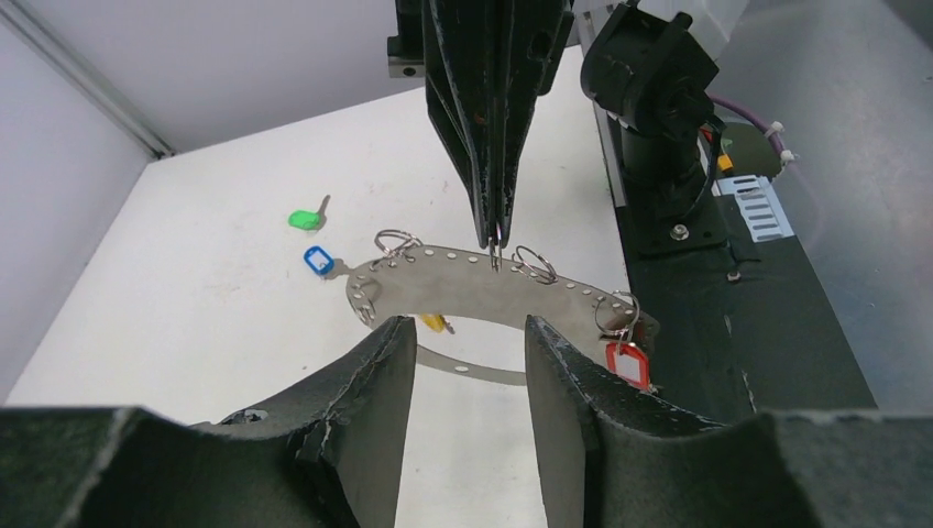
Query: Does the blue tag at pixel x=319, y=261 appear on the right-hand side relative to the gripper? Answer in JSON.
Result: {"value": false}
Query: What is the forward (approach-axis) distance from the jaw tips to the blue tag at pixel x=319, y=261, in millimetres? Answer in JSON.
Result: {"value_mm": 254}
